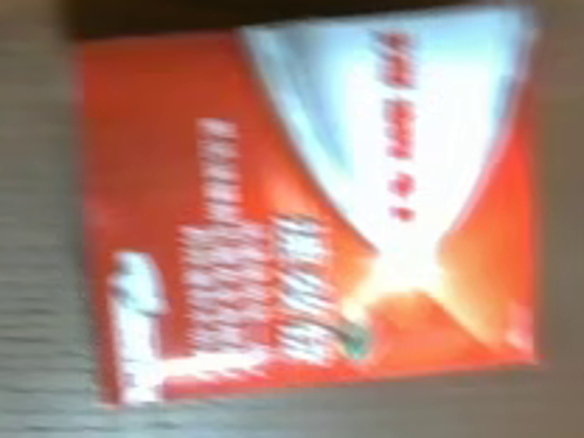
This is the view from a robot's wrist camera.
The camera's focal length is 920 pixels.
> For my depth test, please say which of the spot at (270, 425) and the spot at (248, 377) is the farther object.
the spot at (270, 425)
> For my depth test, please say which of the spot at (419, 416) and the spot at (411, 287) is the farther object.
the spot at (419, 416)
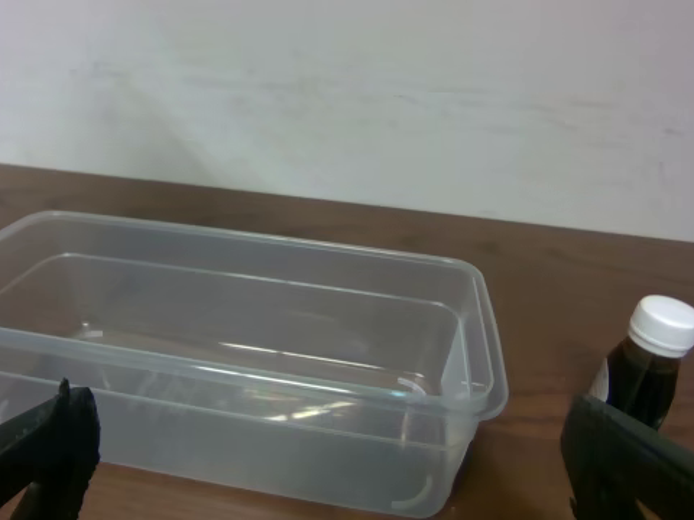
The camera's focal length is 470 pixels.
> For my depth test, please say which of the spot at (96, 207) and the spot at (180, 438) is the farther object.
the spot at (96, 207)
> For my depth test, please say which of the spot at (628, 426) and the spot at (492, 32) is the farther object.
the spot at (492, 32)
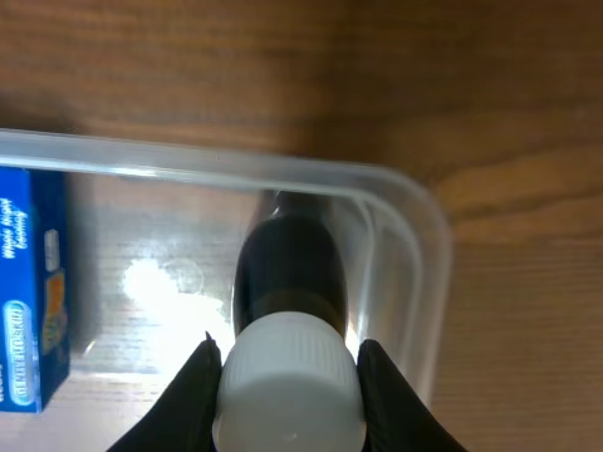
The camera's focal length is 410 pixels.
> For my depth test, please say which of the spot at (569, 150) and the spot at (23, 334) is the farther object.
the spot at (569, 150)
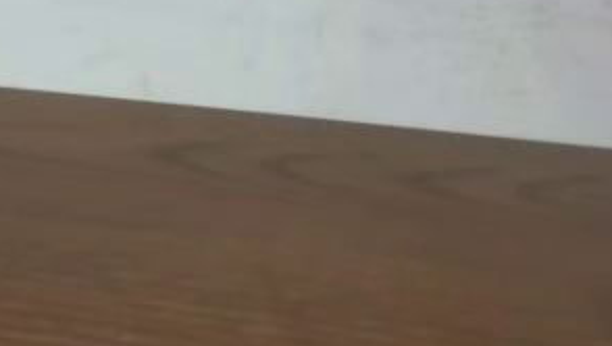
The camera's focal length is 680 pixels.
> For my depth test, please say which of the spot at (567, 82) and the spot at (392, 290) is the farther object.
the spot at (567, 82)
